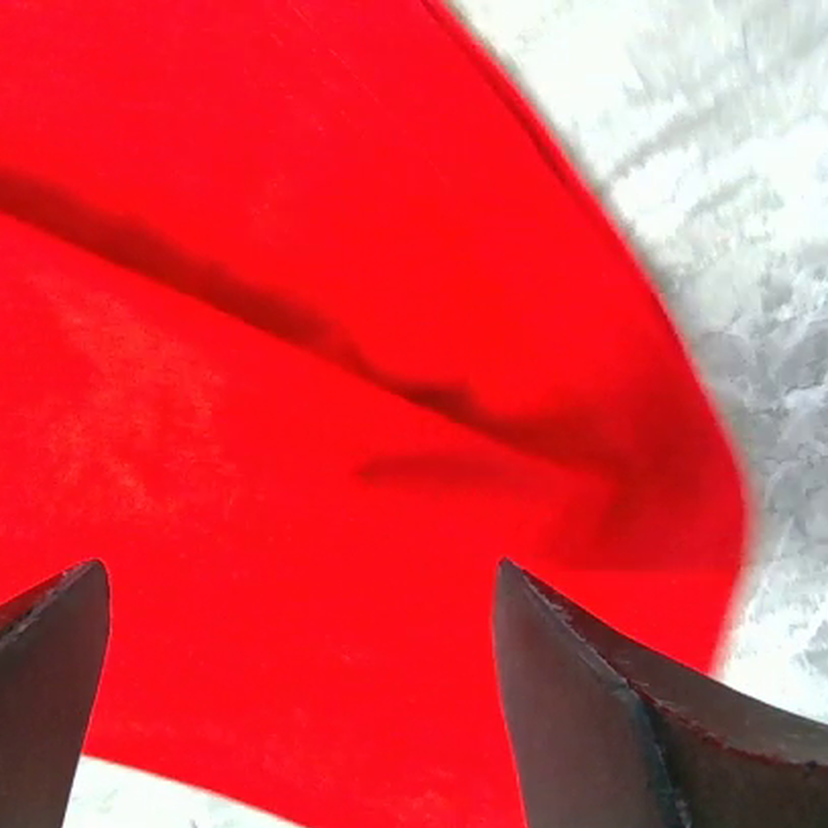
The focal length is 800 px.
The red t-shirt near (165, 409) lies to the gripper's left.
The distance between the camera and the red t-shirt near (165, 409) comes out to 7.5 inches.
